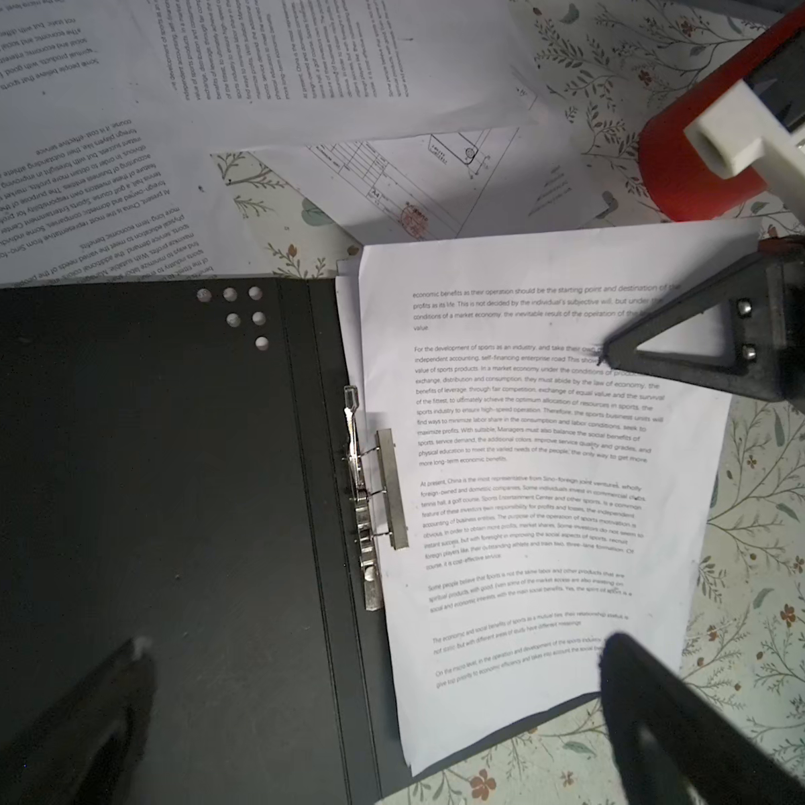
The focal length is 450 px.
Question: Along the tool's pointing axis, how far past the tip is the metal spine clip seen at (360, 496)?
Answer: About 0.170m

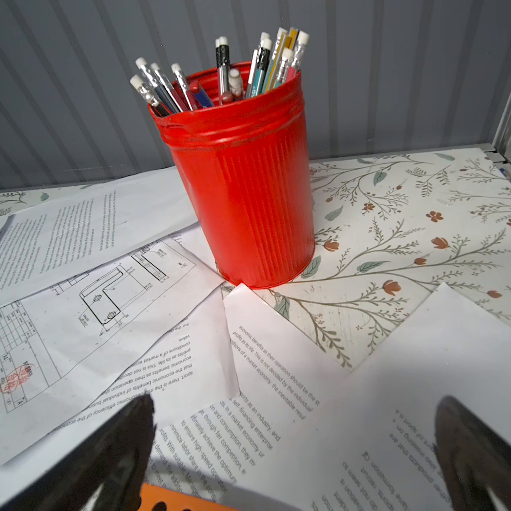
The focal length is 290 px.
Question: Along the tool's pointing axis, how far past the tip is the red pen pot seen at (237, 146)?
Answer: About 0.130m

